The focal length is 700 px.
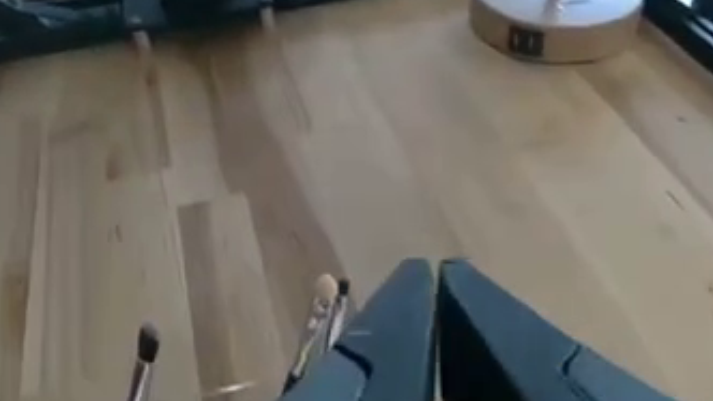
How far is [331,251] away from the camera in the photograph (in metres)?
0.411

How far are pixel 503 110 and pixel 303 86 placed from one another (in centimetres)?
15.2

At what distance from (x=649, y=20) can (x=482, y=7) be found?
14.8cm

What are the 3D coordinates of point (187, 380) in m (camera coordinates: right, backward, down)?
(-0.084, -0.356, 0.090)

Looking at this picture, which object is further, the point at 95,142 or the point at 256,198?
the point at 95,142

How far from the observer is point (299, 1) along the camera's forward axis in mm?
615

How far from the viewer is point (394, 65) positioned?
21.43 inches

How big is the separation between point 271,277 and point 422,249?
8.8 cm

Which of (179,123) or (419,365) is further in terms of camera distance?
(179,123)

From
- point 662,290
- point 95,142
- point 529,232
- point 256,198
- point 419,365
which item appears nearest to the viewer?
point 419,365

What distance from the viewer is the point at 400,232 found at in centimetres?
41.9

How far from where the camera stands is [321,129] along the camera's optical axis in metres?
0.492

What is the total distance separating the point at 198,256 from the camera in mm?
414

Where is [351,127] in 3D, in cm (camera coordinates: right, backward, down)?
(-0.3, -49.2, -5.2)

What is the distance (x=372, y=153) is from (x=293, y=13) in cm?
20.1

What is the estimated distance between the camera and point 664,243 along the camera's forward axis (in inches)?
15.78

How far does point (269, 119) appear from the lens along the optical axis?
505mm

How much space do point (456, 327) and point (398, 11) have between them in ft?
1.791

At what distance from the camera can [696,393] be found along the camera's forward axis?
33.4cm

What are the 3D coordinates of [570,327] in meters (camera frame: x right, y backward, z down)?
(0.112, -0.366, 0.066)

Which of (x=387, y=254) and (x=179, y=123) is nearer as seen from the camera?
(x=387, y=254)

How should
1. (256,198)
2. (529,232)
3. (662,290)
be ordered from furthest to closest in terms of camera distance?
(256,198) > (529,232) > (662,290)

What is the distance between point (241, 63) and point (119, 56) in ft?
0.343
